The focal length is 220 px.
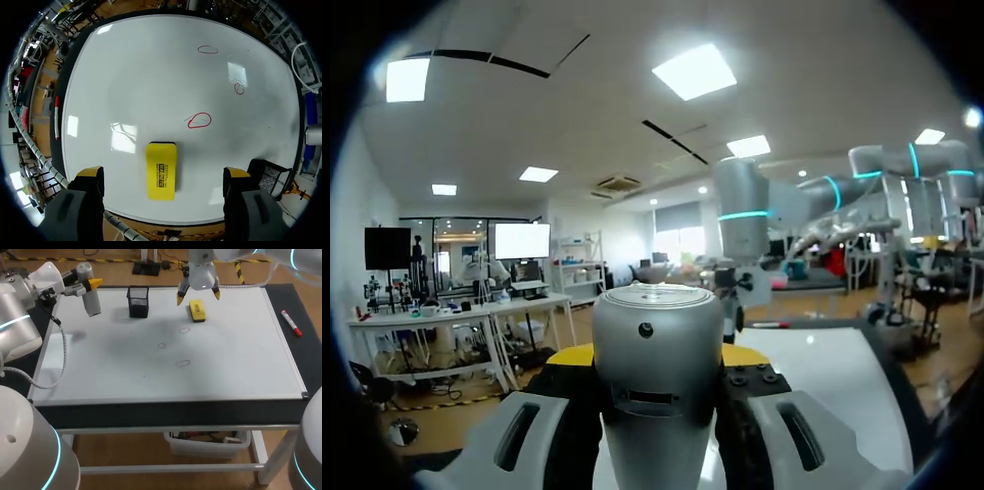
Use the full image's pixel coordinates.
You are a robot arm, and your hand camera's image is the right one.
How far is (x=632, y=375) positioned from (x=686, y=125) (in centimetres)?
284.2

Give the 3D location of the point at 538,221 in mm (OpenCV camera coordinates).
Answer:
(-3006, -772, 4652)

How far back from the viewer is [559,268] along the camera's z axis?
425.0 centimetres

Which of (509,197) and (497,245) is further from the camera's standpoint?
(509,197)

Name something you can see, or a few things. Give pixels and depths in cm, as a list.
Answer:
- probe [657,377]: 6.7 cm

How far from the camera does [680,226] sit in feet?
19.071

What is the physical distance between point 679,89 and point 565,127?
1375 mm

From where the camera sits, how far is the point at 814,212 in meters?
0.400

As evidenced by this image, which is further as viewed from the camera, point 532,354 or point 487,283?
point 487,283

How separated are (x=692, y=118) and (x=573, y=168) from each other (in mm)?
2149

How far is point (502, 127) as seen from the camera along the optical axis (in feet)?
5.428

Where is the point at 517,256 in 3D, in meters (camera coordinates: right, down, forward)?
(-1.433, 0.042, 1.807)

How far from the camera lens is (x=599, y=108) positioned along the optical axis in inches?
73.11

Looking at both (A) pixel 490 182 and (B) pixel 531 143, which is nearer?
(B) pixel 531 143

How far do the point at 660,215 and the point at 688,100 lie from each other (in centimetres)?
427.1

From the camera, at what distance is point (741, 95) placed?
173.0cm

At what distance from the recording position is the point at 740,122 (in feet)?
7.491

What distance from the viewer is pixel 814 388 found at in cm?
29.6
